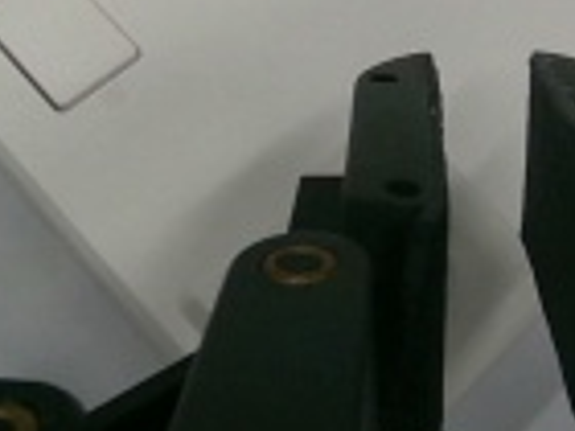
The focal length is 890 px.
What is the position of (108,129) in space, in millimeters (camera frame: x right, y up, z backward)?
(-23, 12, -122)

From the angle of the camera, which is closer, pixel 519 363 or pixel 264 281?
pixel 264 281

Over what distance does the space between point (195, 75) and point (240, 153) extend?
0.043 ft

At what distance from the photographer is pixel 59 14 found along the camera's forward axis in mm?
126

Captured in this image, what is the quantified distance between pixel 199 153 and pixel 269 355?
5.9 cm

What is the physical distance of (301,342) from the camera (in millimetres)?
66

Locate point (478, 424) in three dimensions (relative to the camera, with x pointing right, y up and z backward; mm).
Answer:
(29, -31, -133)

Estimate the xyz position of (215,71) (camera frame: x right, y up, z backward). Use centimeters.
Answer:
(-1.0, 2.0, -12.4)

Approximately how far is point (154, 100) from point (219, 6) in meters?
0.017

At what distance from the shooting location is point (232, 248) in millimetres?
117

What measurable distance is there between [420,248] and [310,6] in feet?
0.198

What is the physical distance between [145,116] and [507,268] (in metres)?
0.053

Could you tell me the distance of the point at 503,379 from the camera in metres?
0.135

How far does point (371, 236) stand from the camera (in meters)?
0.079

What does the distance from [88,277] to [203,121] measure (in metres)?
0.035

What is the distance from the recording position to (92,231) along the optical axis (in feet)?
0.386

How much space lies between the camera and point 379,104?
3.64 inches

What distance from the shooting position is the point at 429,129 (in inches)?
3.47

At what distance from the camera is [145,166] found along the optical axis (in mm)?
120
